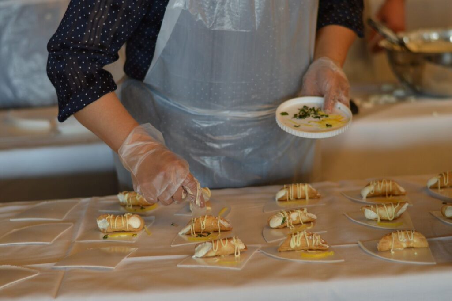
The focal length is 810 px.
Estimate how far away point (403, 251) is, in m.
1.28
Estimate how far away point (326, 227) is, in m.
1.38
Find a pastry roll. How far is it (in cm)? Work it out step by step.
Location: (206, 225)
Edges: (180, 230), (230, 223)
Size in pixels = sqrt((230 - 180)**2 + (230 - 223)**2) = 50 px
Physical size ~ 8.6 cm
Depth = focal length * physical size / size in pixels = 810 * 8.6 / 50 = 139.3 cm
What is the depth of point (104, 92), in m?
1.39
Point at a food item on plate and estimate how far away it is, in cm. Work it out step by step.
Location: (220, 247)
Edges: (194, 250), (245, 245)
Size in pixels = sqrt((245 - 194)**2 + (250 - 245)**2) = 51 px
Physical size ~ 8.1 cm
Depth = focal length * physical size / size in pixels = 810 * 8.1 / 51 = 128.6 cm
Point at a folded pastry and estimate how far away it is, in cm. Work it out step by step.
Location: (303, 242)
Edges: (279, 245), (325, 241)
Size in pixels = sqrt((325 - 279)**2 + (245 - 241)**2) = 46 px
Physical size ~ 7.4 cm
Depth = focal length * physical size / size in pixels = 810 * 7.4 / 46 = 130.3 cm
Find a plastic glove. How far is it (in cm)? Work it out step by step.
Location: (157, 169)
Edges: (127, 137), (197, 206)
Size in pixels = sqrt((197 - 127)**2 + (206 - 137)**2) = 98 px
Physical size ~ 16.8 cm
Depth = focal length * physical size / size in pixels = 810 * 16.8 / 98 = 138.9 cm
